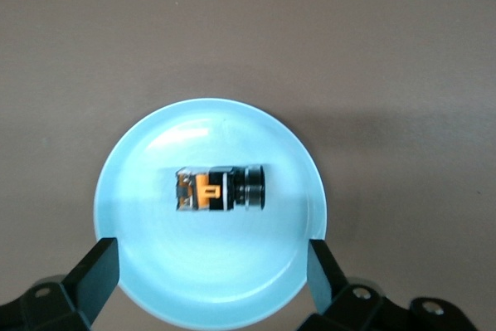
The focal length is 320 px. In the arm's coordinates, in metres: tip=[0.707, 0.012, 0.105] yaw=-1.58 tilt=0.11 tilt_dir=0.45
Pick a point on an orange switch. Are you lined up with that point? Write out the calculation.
Orange switch: at (218, 188)
Where the gripper would land: (227, 212)
Error right in the image ~ -0.003 m
Error up in the image ~ 0.025 m
Image right, in the arm's axes = (cos(yaw), sin(yaw)) = (cos(-1.58), sin(-1.58)) = (-0.009, -1.000)
Image up, in the arm's axes = (-sin(yaw), cos(yaw)) = (1.000, -0.009)
Move = error right * image right + error up * image up = -0.003 * (-0.009, -1.000) + 0.025 * (1.000, -0.009) = (0.025, 0.003) m
New position = tip + move = (0.707, 0.012) + (0.025, 0.003) = (0.732, 0.015) m
Length of the move = sqrt(0.025**2 + 0.003**2) = 0.025 m
Lined up (within 0.02 m)? 0.025 >= 0.02, so no
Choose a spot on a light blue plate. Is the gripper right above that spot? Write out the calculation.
Light blue plate: at (214, 281)
Where the gripper would land: (227, 212)
Error right in the image ~ -0.011 m
Error up in the image ~ -0.058 m
Image right, in the arm's axes = (cos(yaw), sin(yaw)) = (cos(-1.58), sin(-1.58)) = (-0.009, -1.000)
Image up, in the arm's axes = (-sin(yaw), cos(yaw)) = (1.000, -0.009)
Move = error right * image right + error up * image up = -0.011 * (-0.009, -1.000) + (-0.058) * (1.000, -0.009) = (-0.058, 0.012) m
New position = tip + move = (0.707, 0.012) + (-0.058, 0.012) = (0.649, 0.024) m
Length of the move = sqrt((-0.058)**2 + 0.012**2) = 0.059 m
Lined up (within 0.02 m)? 0.059 >= 0.02, so no
